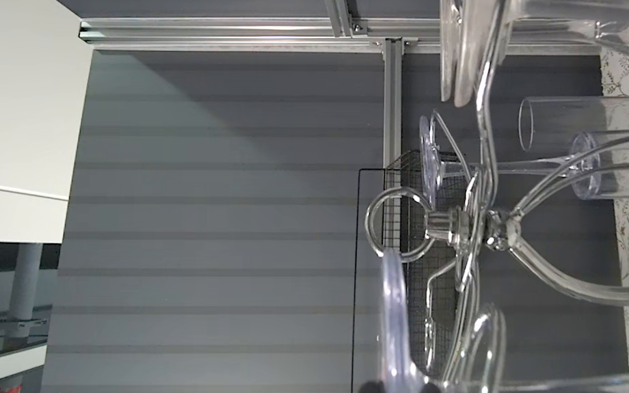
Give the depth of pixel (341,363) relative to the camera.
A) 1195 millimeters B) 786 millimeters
B
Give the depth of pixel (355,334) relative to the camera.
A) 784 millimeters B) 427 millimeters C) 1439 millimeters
A
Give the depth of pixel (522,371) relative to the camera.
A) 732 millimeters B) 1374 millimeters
A
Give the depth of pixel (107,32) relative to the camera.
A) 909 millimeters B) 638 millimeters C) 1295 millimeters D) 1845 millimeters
A
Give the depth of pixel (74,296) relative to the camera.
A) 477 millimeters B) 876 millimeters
B
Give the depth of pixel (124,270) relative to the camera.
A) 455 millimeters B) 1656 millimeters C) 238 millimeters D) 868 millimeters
D
